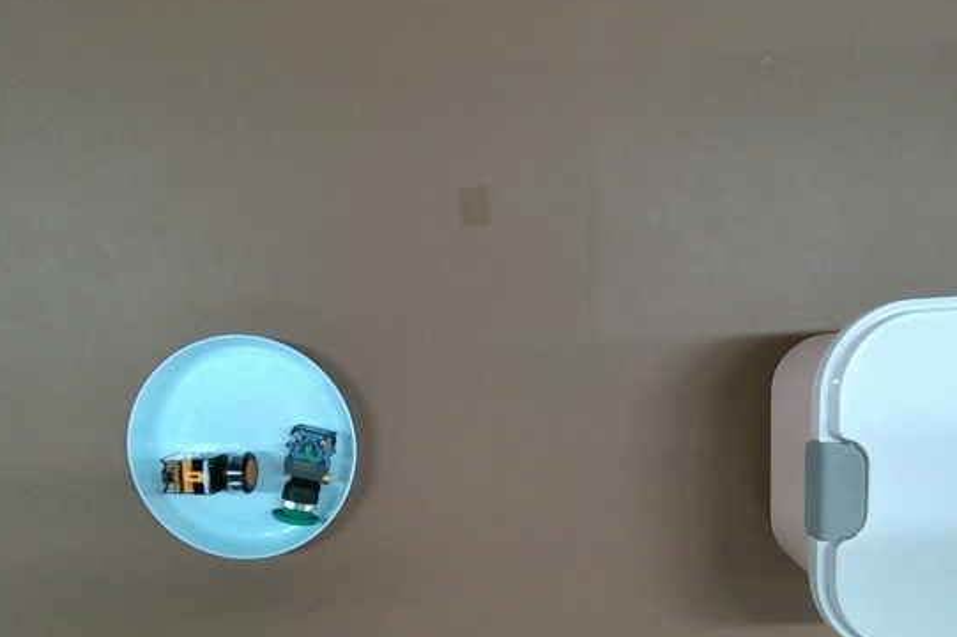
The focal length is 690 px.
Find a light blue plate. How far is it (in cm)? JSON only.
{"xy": [234, 391], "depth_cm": 56.2}
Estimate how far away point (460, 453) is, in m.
0.576
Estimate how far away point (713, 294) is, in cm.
56.7
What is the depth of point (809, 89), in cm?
55.0
